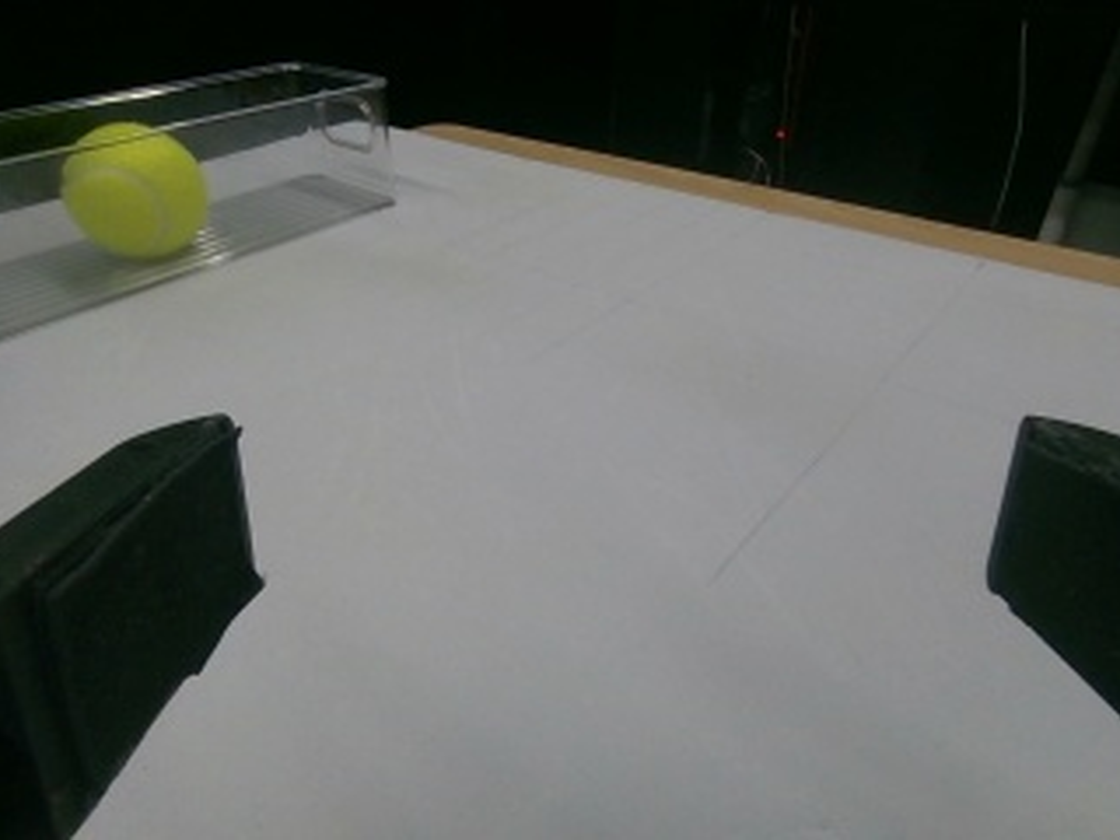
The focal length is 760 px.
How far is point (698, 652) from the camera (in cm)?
19.0
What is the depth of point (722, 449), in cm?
26.0
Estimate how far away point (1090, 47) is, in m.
1.283
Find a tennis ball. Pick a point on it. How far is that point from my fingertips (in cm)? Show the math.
Where the fingertips would meet: pixel (615, 464), depth: about 11.2 cm
Tennis ball: pixel (131, 173), depth: about 34.8 cm
Ahead = object depth - fingertip depth = 34.8 - 11.2 = 23.6 cm
Right of the fingertips: about -20.4 cm
Down from the fingertips: about -12.0 cm
Straight-line distance = sqrt(ahead^2 + right^2 + down^2) = sqrt(23.6^2 + (-20.4)^2 + (-12.0)^2) = 33.4 cm
